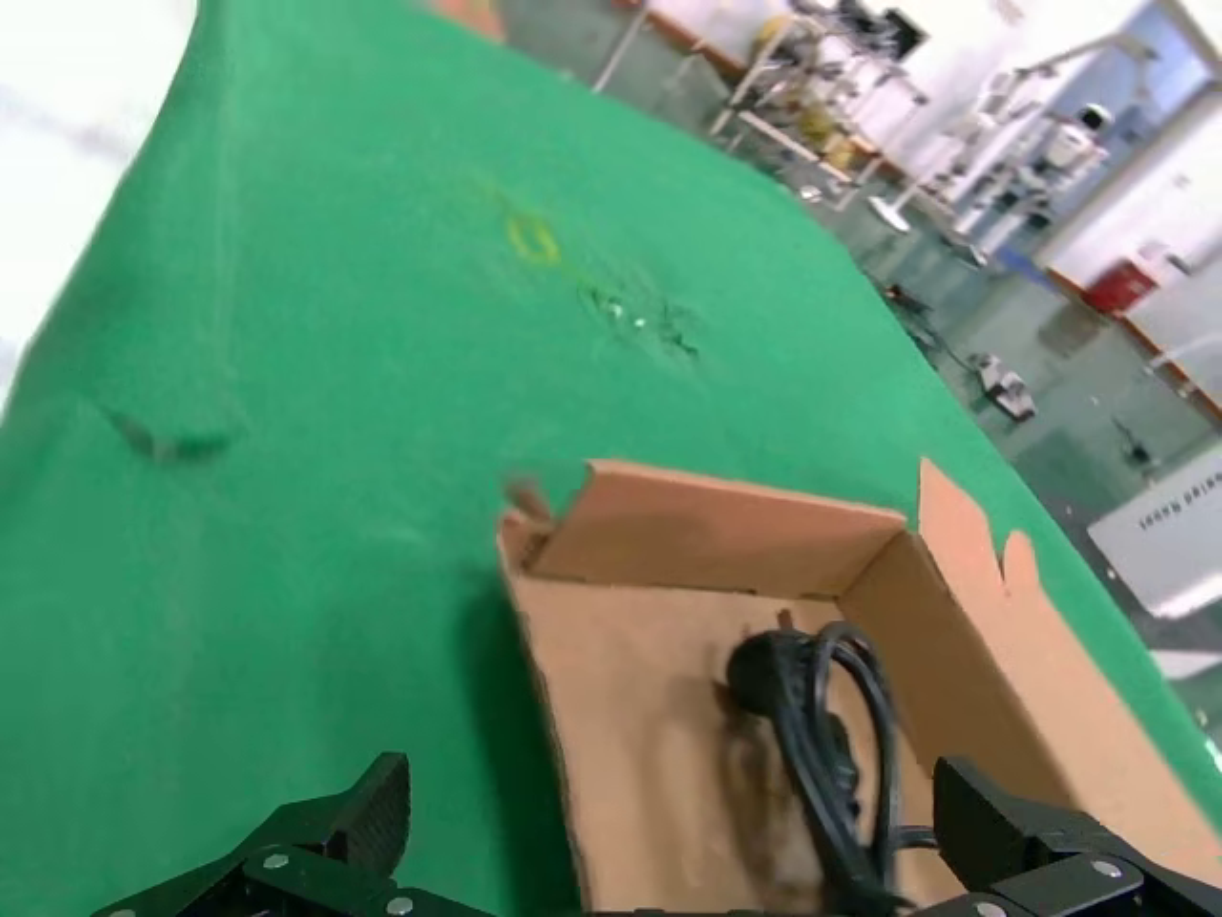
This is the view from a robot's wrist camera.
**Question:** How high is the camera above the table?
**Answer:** 19.8 cm

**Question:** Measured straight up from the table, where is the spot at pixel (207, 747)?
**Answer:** 0.0 cm

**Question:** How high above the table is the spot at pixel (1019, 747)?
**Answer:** 4.4 cm

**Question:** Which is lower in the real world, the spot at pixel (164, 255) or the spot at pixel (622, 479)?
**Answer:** The spot at pixel (164, 255)

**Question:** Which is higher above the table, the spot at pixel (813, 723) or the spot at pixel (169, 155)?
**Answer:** The spot at pixel (813, 723)

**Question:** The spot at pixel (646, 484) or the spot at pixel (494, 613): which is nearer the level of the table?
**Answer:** The spot at pixel (494, 613)

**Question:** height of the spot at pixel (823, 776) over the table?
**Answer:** 3.7 cm

